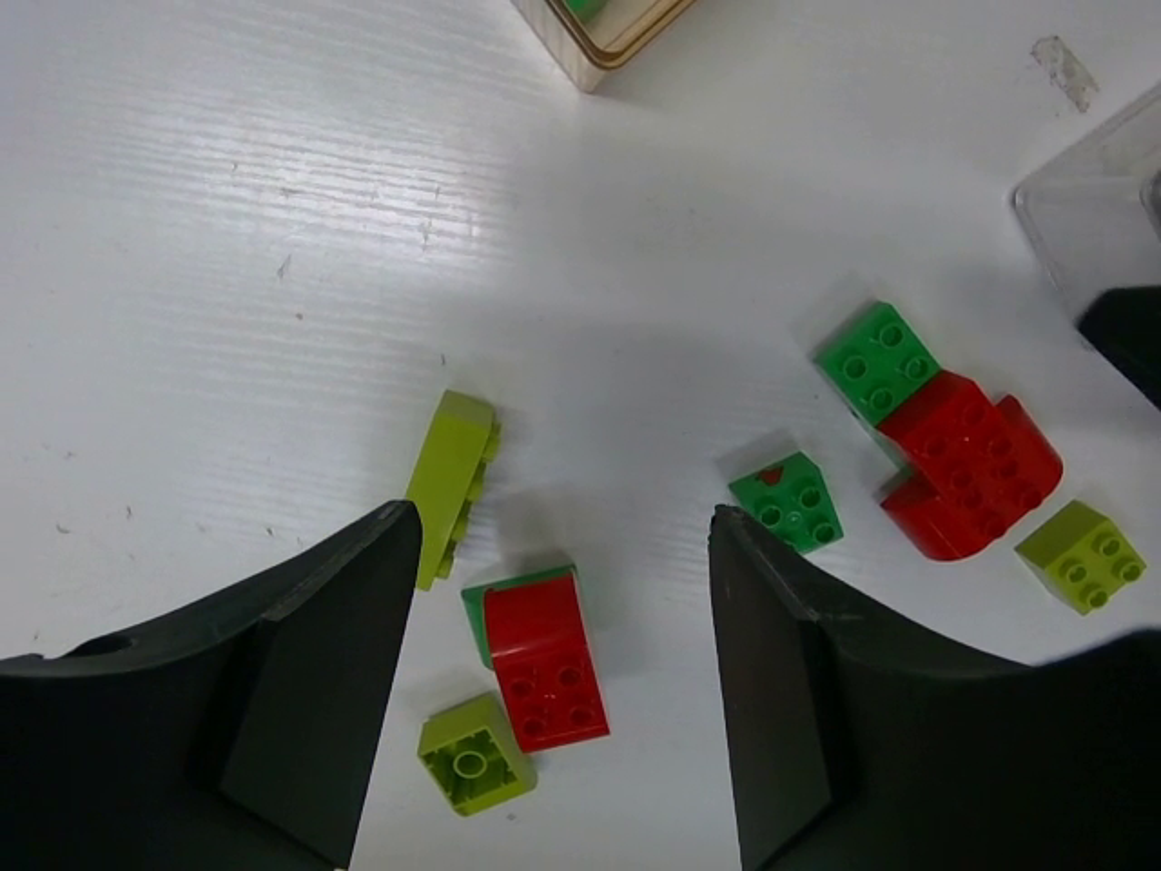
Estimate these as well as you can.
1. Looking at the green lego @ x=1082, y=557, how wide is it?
roughly 3.4 cm
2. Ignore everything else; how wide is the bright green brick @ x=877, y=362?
roughly 3.2 cm
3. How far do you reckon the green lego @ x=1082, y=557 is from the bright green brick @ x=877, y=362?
roughly 12.4 cm
